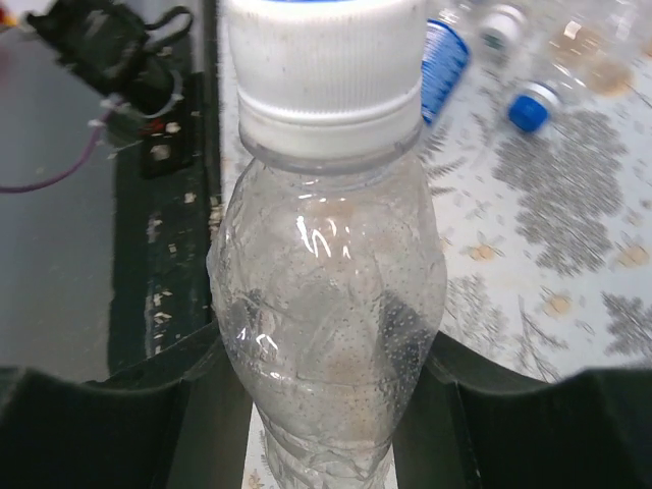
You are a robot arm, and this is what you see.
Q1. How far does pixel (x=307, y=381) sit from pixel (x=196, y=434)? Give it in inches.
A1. About 0.9 in, straight-line.

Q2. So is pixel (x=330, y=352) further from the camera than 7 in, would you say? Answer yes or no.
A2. No.

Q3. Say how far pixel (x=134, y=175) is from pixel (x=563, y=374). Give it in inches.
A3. Just about 18.3 in.

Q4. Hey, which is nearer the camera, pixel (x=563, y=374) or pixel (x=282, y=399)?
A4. Closer: pixel (x=282, y=399)

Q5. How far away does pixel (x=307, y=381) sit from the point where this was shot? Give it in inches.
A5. Close to 3.2 in.

